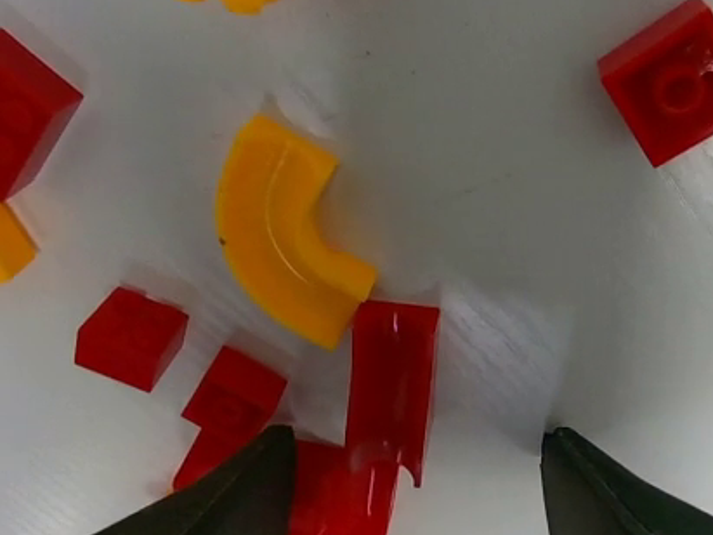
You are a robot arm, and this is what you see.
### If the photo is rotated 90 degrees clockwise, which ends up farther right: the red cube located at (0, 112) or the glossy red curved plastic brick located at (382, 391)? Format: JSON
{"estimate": "the red cube"}

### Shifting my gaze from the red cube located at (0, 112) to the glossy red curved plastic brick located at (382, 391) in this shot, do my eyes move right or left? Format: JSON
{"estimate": "right"}

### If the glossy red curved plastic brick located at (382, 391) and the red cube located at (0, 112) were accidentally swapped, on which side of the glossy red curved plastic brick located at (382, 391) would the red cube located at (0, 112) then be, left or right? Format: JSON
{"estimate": "right"}

